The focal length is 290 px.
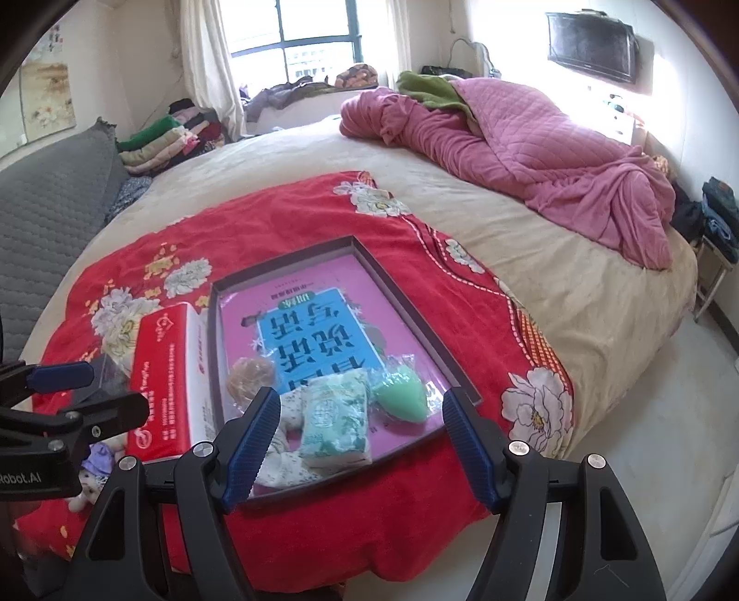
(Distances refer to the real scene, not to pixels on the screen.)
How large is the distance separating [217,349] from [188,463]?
0.27 meters

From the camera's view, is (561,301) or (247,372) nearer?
(247,372)

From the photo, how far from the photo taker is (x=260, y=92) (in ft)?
6.60

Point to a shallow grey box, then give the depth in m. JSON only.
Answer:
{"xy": [408, 310], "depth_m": 0.317}

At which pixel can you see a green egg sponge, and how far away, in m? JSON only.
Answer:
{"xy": [402, 400], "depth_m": 0.228}

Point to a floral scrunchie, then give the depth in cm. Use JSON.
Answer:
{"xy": [282, 456], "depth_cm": 20.1}

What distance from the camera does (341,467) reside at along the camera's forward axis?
7.63 inches

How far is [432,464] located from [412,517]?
5.0 cm

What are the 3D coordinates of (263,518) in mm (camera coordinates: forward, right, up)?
(188, -86, -172)

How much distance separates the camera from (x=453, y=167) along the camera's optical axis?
66.2 cm

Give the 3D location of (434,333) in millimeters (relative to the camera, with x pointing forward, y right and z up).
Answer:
(275, 69, -16)

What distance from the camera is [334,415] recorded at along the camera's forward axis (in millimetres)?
203

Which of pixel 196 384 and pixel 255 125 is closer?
pixel 196 384

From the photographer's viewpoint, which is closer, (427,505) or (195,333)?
(427,505)

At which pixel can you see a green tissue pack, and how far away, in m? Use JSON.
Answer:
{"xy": [335, 426], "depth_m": 0.197}

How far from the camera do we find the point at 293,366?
11.73 inches

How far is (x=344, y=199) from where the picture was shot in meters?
0.55

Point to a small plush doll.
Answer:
(97,467)

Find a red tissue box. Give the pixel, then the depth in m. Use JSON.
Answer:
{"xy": [166, 384], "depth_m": 0.198}

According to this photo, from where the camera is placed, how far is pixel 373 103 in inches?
33.01

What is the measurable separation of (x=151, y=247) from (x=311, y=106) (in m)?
2.58

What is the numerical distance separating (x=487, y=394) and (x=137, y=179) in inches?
76.02

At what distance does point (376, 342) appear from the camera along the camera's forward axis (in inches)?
12.25
